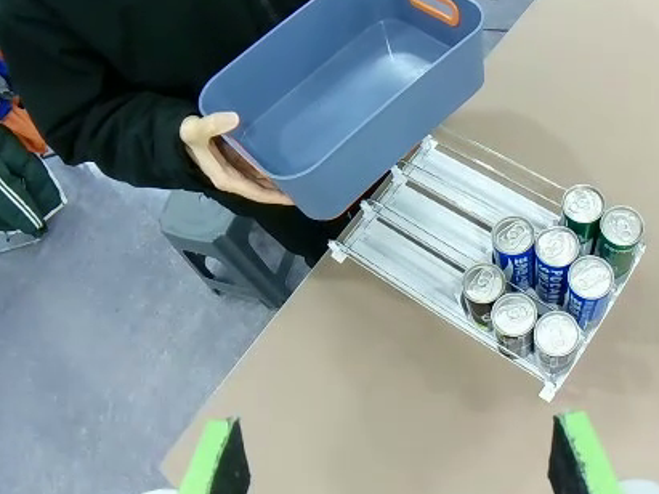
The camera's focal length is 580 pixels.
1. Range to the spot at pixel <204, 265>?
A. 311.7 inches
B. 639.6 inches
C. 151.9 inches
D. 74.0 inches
D
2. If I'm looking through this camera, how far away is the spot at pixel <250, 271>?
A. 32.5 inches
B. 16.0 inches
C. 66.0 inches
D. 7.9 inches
C
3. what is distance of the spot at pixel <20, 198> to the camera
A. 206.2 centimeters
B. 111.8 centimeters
A
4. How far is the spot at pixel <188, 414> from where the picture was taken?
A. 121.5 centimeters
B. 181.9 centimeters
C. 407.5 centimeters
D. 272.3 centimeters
B
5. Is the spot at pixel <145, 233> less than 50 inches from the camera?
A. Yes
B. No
B
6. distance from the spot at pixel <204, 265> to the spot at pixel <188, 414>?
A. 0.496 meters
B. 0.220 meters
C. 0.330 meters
A
